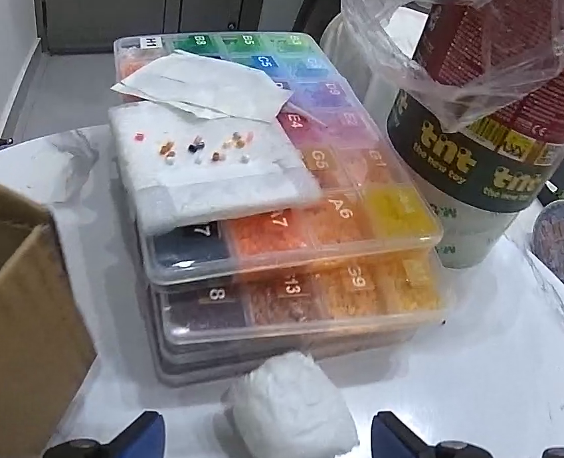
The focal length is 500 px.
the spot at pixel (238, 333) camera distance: 186 mm
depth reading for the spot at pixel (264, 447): 170 mm
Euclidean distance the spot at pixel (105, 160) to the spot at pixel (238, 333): 162 mm
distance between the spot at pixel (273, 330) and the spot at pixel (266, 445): 45 mm
